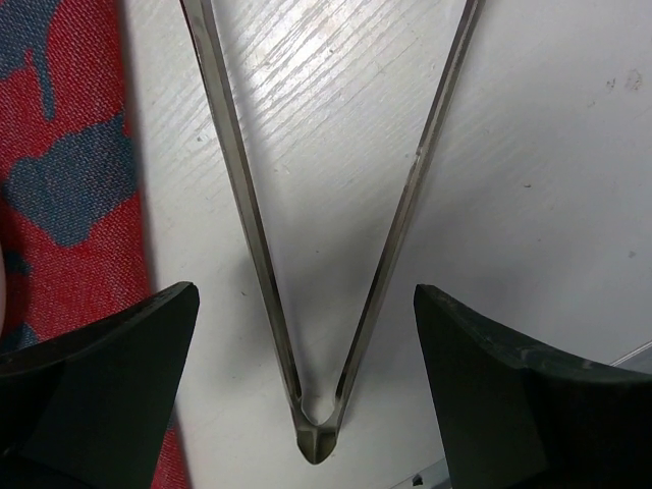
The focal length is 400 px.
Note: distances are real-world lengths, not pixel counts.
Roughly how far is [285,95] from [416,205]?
2.73 inches

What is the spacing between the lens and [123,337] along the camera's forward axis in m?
0.10

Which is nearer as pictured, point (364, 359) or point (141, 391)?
point (141, 391)

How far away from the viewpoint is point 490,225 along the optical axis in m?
0.17

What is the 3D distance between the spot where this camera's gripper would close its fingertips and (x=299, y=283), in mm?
34

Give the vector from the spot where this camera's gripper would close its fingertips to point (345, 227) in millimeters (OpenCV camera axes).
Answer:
(17, -26, 23)

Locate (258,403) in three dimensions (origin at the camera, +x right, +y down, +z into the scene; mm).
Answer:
(-31, 81, 207)

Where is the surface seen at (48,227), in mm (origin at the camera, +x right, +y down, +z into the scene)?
(-121, -9, 178)

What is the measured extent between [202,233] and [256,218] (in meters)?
0.03

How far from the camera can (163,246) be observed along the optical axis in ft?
0.60

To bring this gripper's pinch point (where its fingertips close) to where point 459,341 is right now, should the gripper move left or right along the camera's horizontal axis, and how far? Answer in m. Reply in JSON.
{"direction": "right", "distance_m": 0.041}

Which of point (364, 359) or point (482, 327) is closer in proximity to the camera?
point (482, 327)

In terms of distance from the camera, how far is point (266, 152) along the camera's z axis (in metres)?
0.17

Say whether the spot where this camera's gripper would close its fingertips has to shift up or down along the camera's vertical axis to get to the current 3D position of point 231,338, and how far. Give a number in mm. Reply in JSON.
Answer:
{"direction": "down", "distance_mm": 28}

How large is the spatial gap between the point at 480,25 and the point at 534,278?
10.4cm

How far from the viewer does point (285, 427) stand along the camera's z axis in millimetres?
210

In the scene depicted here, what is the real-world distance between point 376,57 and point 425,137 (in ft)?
0.12

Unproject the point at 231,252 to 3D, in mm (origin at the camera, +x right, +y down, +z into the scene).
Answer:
(-39, 2, 182)

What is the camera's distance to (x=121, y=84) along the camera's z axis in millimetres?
159

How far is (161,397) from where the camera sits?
120 millimetres

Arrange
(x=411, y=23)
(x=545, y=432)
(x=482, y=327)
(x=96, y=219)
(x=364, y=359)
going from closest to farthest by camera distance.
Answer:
(x=545, y=432) → (x=482, y=327) → (x=411, y=23) → (x=96, y=219) → (x=364, y=359)

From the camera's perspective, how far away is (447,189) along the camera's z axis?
0.16 m

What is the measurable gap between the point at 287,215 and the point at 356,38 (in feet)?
0.24

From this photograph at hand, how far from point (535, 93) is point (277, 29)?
0.10 meters

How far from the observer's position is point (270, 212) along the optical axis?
174 millimetres

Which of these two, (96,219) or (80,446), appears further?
(96,219)

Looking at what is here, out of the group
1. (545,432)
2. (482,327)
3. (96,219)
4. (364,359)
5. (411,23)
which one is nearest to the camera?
(545,432)
